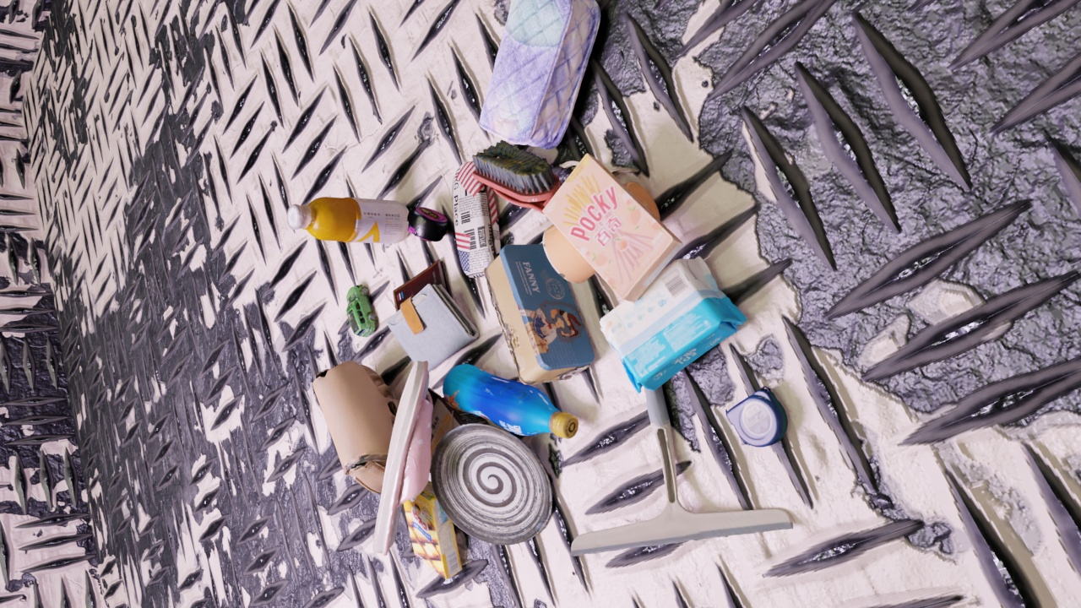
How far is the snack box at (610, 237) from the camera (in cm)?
83.1
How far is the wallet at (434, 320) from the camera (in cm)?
113.2
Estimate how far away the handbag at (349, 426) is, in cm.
118.6
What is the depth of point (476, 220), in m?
1.048
